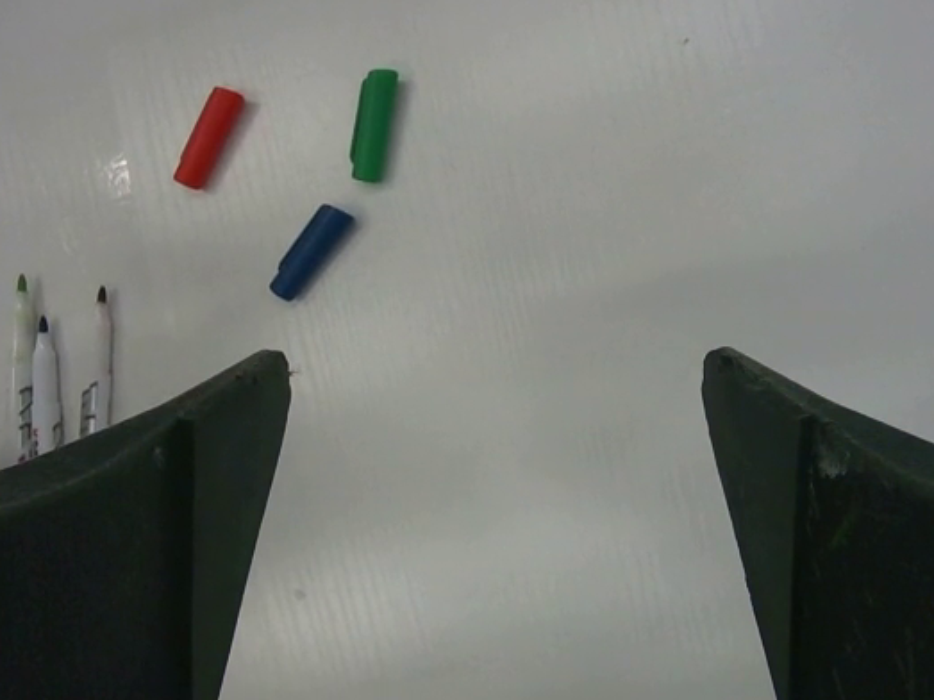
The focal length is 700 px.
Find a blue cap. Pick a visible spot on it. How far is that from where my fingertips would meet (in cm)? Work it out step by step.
Where the fingertips would meet: at (494, 366), depth ≈ 15.0 cm
Blue cap: at (331, 224), depth ≈ 26.4 cm
Forward = object depth − fingertip depth = 26.4 − 15.0 = 11.4 cm
Right of the fingertips ≈ -6.2 cm
Down from the fingertips ≈ -4.1 cm
Straight-line distance = √(forward² + right² + down²) = √(11.4² + (-6.2)² + (-4.1)²) = 13.6 cm
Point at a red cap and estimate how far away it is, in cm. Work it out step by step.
Location: (211, 131)
Edge pixels: (186, 184), (231, 91)
Apparent size = √((231 − 186)² + (184 − 91)²) = 103 px
True size ≈ 4.0 cm
Distance = focal length × true size ÷ apparent size = 700 × 4.0 ÷ 103 = 27.2 cm
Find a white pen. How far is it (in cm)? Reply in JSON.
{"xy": [45, 363], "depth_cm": 28.7}
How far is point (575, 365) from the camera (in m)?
0.260
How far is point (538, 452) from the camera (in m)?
0.262
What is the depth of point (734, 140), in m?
0.251
